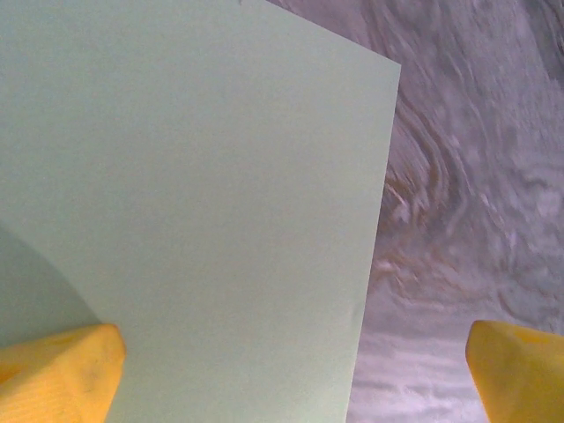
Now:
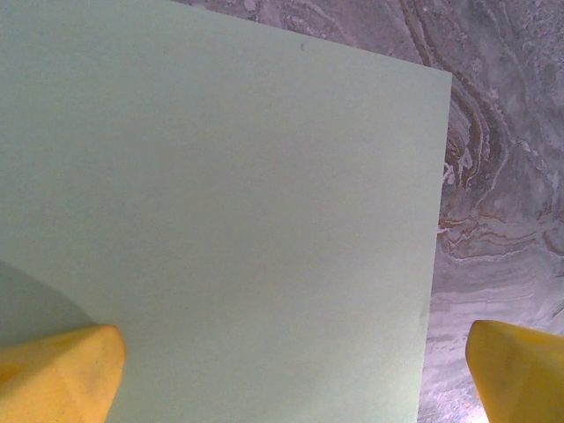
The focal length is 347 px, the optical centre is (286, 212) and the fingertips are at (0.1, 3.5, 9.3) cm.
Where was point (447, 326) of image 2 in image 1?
[388, 374]
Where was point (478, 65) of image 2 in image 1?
[441, 112]
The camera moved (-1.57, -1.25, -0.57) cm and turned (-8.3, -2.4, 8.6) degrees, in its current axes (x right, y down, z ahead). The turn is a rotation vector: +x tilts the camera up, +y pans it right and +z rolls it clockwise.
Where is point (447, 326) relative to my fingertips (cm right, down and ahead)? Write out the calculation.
Match in image 1: (388, 374)
Lens distortion: small
Corrected for the turn = (388, 374) rotated by (8.3, 2.4, -8.6) degrees = (417, 301)
Parallax in x = 417 - 447 = -30 px
Pixels from centre = 417 - 286 = 131 px
Depth = (focal length · move right - pixels from centre · move ahead) / parallax = (347 · (-1.57) - 131 · (-0.57)) / (-30) = (-544.79 - (-74.67)) / (-30) = -470.12 / (-30) = 15.7 cm
Right of the camera = (x - centre x) · depth / focal length = (447 - 286) · 15.7 / 347 = 7.3 cm
Down from the camera = (y - centre y) · depth / focal length = (326 - 212) · 15.7 / 347 = 5.2 cm
From the fingertips = (right, down, depth) - fingertips = (7.3, 5.2, 15.7) - (0.1, 3.5, 9.3) = (7.2, 1.7, 6.4) cm
Between the fingers? no
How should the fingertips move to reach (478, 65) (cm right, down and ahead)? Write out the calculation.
Match in image 1: (441, 112)
Lens distortion: small
Corrected for the turn = (441, 112) rotated by (8.3, 2.4, -8.6) degrees = (447, 27)
Parallax in y = 27 - 65 = -38 px
Pixels from centre = 27 - 212 = -185 px
Depth = (focal length · move down - pixels from centre · move ahead) / parallax = (347 · (-1.25) - (-185) · (-0.57)) / (-38) = (-433.75 - 105.45) / (-38) = -539.2 / (-38) = 14.2 cm
Right of the camera ≈ 8.0 cm
Down from the camera ≈ -6.1 cm
From the fingertips = (right, down, depth) - fingertips = (8.0, -6.1, 14.2) - (0.1, 3.5, 9.3) = (7.9, -9.6, 4.9) cm
Between the fingers? no
